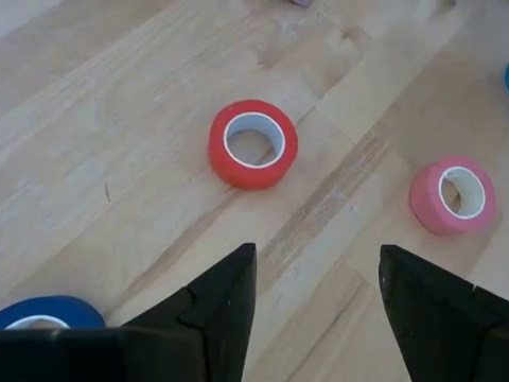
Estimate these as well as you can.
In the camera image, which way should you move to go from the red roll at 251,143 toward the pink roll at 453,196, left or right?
Right
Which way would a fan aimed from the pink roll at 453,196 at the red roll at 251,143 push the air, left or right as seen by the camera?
Left
